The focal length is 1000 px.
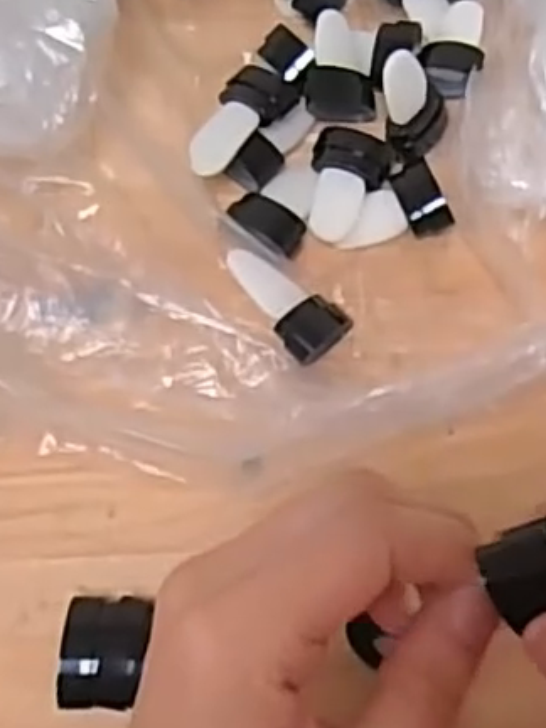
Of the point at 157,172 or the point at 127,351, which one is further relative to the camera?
the point at 157,172

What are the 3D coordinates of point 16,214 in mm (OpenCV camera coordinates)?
(-102, -60, 405)

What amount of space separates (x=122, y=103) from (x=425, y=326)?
171mm

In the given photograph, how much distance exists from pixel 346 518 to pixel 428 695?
40 mm

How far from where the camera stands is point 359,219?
1.337 feet

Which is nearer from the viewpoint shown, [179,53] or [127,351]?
[127,351]

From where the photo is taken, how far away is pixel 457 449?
0.38 meters

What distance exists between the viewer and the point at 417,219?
0.40 m

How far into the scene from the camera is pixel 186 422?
0.38 m

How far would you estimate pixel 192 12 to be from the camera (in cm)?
46.6

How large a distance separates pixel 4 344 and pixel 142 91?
0.13 m

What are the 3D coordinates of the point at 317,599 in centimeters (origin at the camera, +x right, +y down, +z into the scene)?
(0.9, 4.7, 21.1)

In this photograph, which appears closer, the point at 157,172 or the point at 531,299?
the point at 531,299

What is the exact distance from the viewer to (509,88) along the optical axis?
0.39m

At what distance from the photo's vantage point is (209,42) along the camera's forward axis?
0.46 meters

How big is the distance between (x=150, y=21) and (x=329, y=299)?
168 mm

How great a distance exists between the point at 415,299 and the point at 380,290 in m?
0.01

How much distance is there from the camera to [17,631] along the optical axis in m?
0.37

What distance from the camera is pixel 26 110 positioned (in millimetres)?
407

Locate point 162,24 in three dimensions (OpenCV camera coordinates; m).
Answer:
(-0.052, -0.159, 0.458)

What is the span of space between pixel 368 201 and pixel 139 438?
0.13 m
